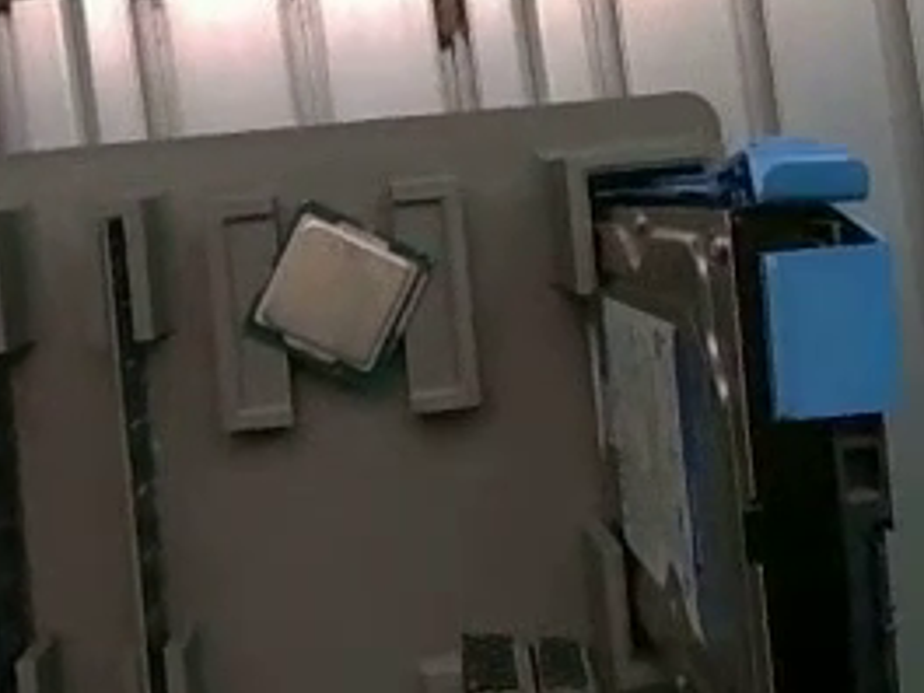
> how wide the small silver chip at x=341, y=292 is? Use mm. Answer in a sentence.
To grasp the small silver chip at x=341, y=292, the gripper must open about 35 millimetres.
